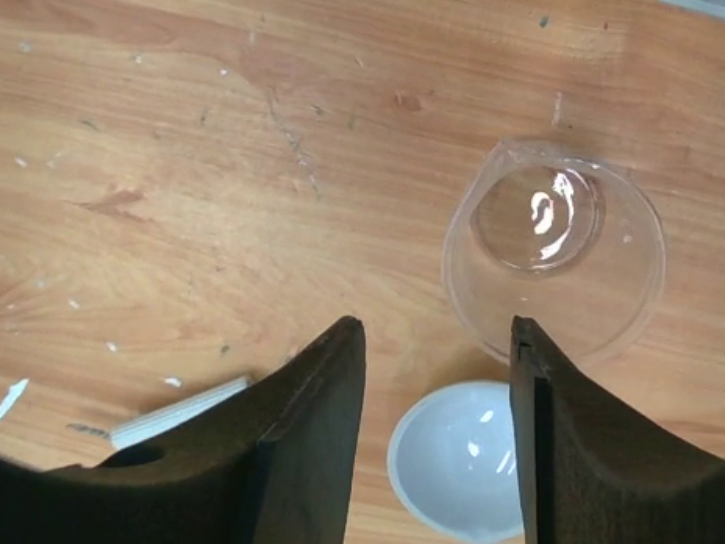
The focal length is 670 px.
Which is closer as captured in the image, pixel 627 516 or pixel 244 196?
pixel 627 516

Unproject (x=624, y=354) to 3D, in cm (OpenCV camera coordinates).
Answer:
(9.7, 3.1, 24.0)

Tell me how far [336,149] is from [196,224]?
59 millimetres

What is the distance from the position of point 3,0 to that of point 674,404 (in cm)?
27.7

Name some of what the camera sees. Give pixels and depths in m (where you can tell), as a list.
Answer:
- clear glass vessel [555,250]
- white round dish [464,463]: 0.244 m

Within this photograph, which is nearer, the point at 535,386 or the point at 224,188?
the point at 535,386

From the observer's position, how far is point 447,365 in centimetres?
25.4

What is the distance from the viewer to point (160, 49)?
9.35 inches

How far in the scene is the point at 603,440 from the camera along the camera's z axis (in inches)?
3.07

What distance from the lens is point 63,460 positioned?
11.58 inches

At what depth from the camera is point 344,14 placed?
8.78 inches

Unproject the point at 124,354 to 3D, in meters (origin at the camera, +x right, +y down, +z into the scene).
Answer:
(-0.090, 0.031, 0.275)

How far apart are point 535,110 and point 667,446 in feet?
0.544

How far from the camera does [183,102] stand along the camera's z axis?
0.792ft

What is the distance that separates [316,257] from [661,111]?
132mm

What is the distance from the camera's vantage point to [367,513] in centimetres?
27.9

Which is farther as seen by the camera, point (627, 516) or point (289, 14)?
point (289, 14)

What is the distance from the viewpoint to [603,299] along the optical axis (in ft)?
0.772
